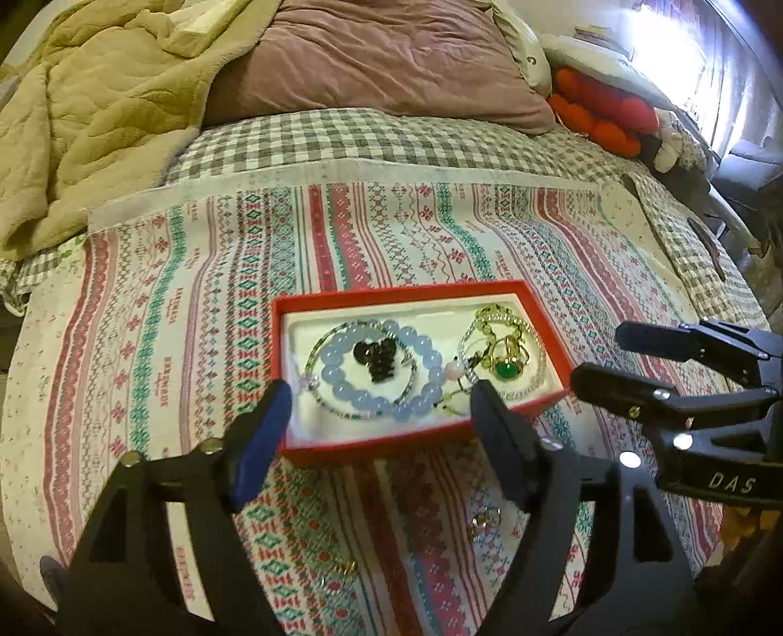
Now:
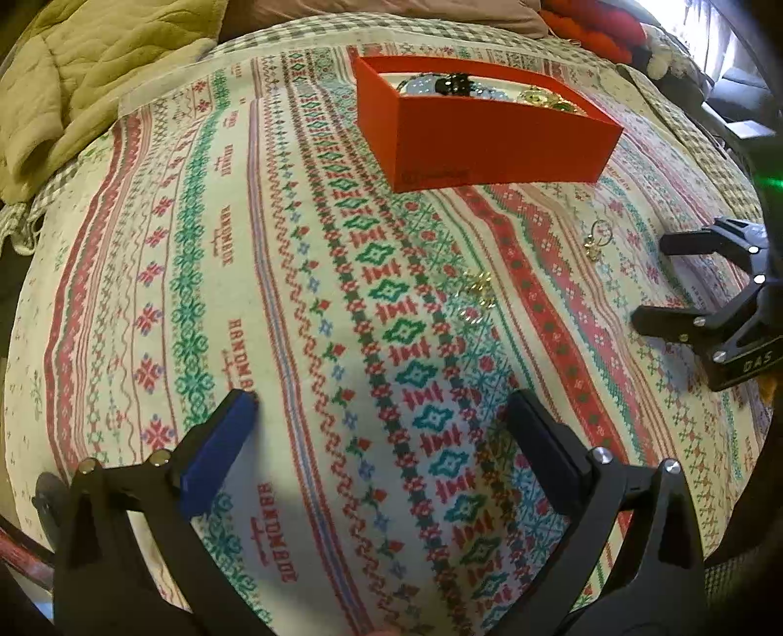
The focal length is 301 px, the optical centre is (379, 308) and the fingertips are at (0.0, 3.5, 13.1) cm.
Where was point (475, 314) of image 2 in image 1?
[337, 587]
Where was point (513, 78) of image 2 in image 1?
[470, 291]
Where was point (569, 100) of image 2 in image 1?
[533, 318]
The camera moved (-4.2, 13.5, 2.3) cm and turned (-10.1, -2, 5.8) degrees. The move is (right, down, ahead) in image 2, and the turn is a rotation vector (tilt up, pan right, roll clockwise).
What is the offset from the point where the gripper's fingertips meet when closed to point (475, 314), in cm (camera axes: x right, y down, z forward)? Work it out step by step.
In image 1: (337, 587)
Lens distortion: too large to triangulate
Depth ≈ 12.0 cm
Right of the camera ≈ 4.0 cm
Down from the camera ≈ 0.3 cm
From the fingertips = (right, down, depth) − fingertips = (4.0, 0.3, 12.0) − (0.0, 3.5, 13.1) = (4.0, -3.2, -1.1) cm
Would closing now pinch that exact spot? no
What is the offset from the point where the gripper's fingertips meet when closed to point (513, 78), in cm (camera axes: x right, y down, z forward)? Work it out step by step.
In image 1: (470, 291)
Lens distortion: too large to triangulate
Depth ≈ 17.4 cm
Right of the camera ≈ 11.0 cm
Down from the camera ≈ -18.8 cm
From the fingertips = (right, down, depth) − fingertips = (11.0, -18.8, 17.4) − (0.0, 3.5, 13.1) = (11.0, -22.3, 4.3) cm
Would closing now pinch that exact spot? no
